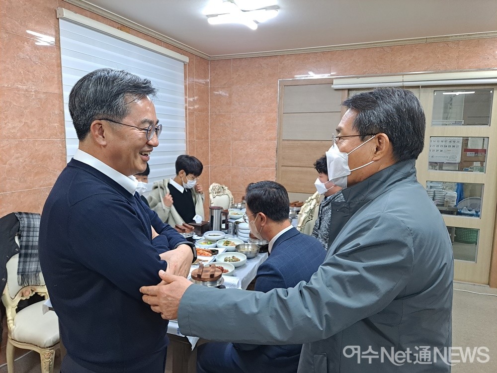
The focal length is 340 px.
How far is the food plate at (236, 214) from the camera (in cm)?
314.4
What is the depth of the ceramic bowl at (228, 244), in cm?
229.6
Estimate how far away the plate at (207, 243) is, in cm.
234.0
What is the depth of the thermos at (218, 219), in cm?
264.8
